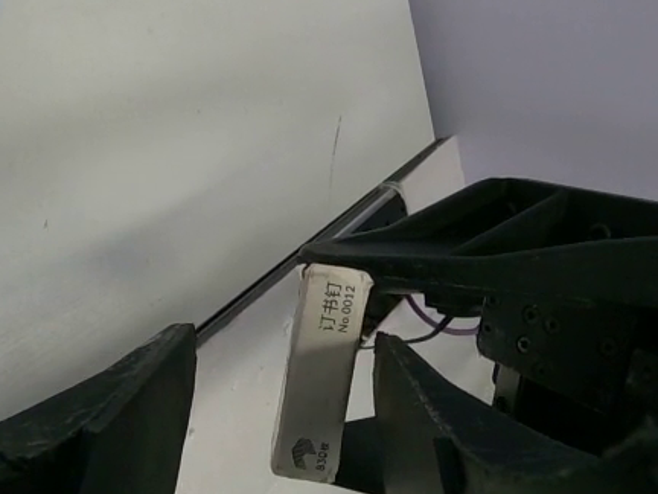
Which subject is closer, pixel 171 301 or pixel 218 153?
pixel 171 301

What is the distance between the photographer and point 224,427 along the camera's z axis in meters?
0.432

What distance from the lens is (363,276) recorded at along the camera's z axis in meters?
0.141

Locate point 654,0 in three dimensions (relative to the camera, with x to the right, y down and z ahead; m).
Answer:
(0.340, -0.257, 0.647)

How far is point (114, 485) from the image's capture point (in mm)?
86

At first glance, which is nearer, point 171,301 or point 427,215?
point 427,215

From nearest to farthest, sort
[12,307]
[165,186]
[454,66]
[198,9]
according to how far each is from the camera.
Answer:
[12,307]
[165,186]
[198,9]
[454,66]

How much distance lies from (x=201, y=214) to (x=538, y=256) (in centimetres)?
32.0

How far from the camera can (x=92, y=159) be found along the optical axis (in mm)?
351

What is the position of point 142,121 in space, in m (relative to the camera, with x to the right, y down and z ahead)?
(-0.120, -0.081, 0.384)

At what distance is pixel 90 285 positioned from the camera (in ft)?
1.140

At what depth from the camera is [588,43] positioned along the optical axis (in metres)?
0.693

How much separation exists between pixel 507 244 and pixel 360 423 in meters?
0.067

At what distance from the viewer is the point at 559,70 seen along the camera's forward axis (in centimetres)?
71.8

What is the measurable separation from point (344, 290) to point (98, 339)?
256 mm

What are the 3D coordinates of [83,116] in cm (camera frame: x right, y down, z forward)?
(-14.4, -7.6, 34.7)

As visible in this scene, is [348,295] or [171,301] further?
[171,301]

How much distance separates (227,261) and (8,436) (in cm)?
37.4

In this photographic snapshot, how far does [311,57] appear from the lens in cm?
54.9

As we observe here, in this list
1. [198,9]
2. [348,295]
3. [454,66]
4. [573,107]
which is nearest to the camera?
[348,295]

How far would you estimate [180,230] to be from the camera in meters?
0.409

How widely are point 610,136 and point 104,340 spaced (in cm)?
62.4

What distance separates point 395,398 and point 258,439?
38.7 centimetres
